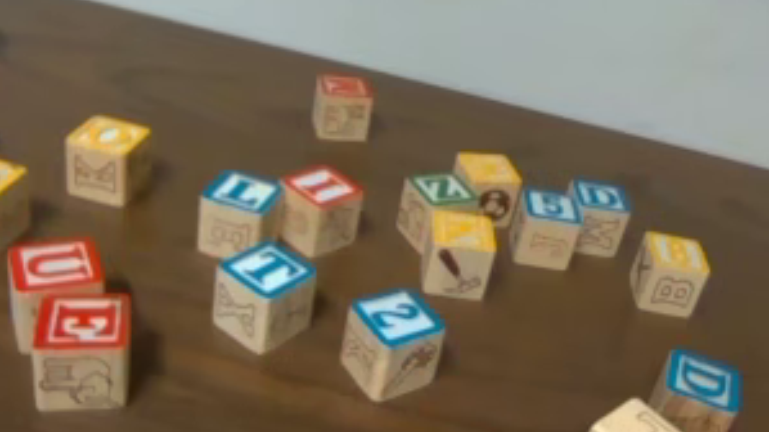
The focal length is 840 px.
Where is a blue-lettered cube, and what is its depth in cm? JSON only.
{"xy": [263, 276], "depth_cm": 33.8}
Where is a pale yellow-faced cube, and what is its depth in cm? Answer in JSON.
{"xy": [109, 158], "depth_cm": 39.2}
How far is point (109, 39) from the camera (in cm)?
55.9
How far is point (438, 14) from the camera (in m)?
0.595
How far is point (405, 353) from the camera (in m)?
0.328
